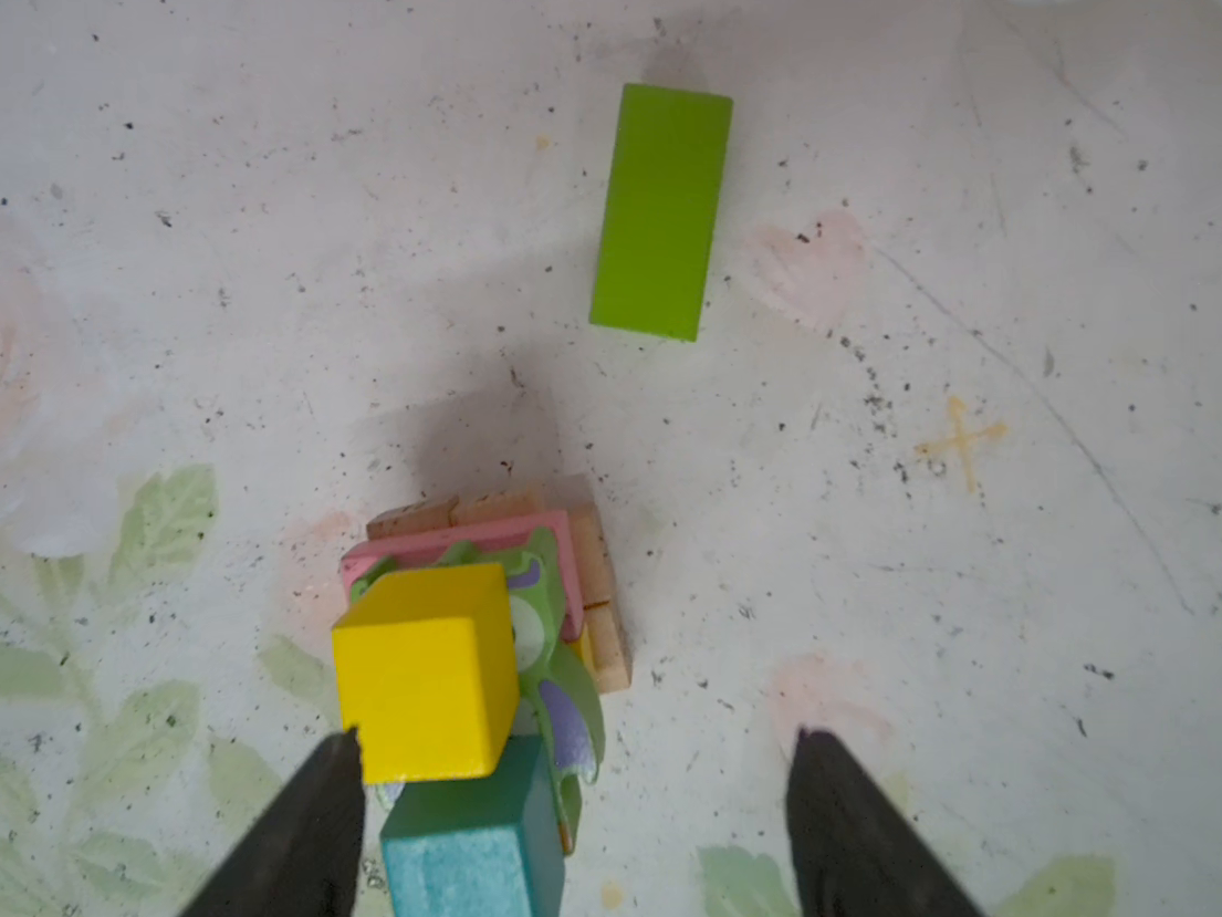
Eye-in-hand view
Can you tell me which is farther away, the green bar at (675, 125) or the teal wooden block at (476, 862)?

The farther one is the green bar.

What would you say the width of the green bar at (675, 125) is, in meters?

Best guess: 0.028 m.

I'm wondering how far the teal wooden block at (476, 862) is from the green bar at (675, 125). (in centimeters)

Estimated: 16.2 cm.

